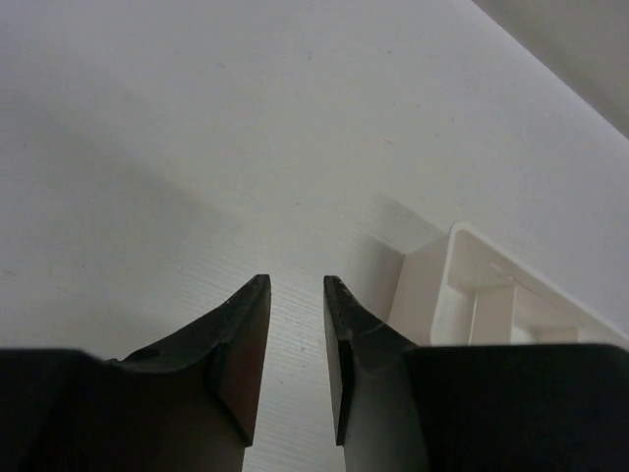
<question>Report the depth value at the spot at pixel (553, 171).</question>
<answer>about 46 centimetres</answer>
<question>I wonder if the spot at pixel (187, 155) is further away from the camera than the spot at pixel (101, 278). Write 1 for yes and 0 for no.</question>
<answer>1</answer>
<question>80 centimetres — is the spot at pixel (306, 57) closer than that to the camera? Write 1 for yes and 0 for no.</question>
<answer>1</answer>
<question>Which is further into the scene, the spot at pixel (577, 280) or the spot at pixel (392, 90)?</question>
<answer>the spot at pixel (577, 280)</answer>
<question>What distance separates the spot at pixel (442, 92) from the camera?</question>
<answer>about 39 centimetres</answer>
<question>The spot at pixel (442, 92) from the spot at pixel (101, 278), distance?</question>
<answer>about 36 centimetres</answer>
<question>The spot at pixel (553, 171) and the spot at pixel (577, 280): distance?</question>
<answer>about 13 centimetres</answer>
